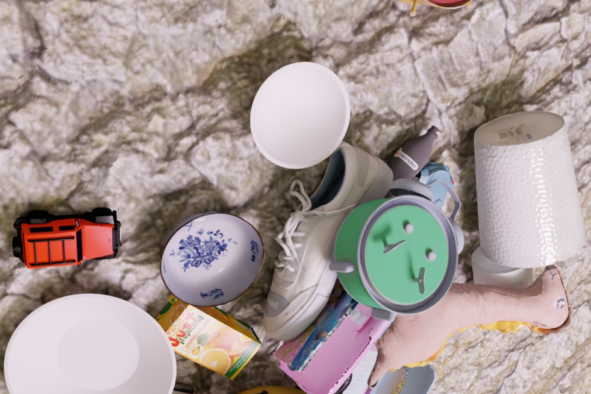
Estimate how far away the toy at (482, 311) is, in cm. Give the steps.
Opposite edges: (375, 346), (566, 290)
Actual span ≈ 26.1 cm
Apparent span = √((566 − 375)² + (346 − 290)²) = 199 px
Focal length ≈ 600 px
Depth = focal length × actual span ÷ apparent span = 600 × 26.1 ÷ 199 = 78.7 cm
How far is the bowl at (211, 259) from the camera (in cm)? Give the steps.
Opposite edges: (160, 259), (263, 259)
Actual span ≈ 11.3 cm
Apparent span = 263 − 160 = 103 px
Depth = focal length × actual span ÷ apparent span = 600 × 11.3 ÷ 103 = 65.8 cm
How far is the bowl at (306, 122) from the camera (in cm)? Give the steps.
Opposite edges: (299, 62), (299, 169)
Actual span ≈ 11.3 cm
Apparent span = 169 − 62 = 107 px
Depth = focal length × actual span ÷ apparent span = 600 × 11.3 ÷ 107 = 63.4 cm
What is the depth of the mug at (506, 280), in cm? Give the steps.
Opposite edges: (480, 247), (480, 327)
Actual span ≈ 11.4 cm
Apparent span = 327 − 247 = 80 px
Depth = focal length × actual span ÷ apparent span = 600 × 11.4 ÷ 80 = 85.5 cm
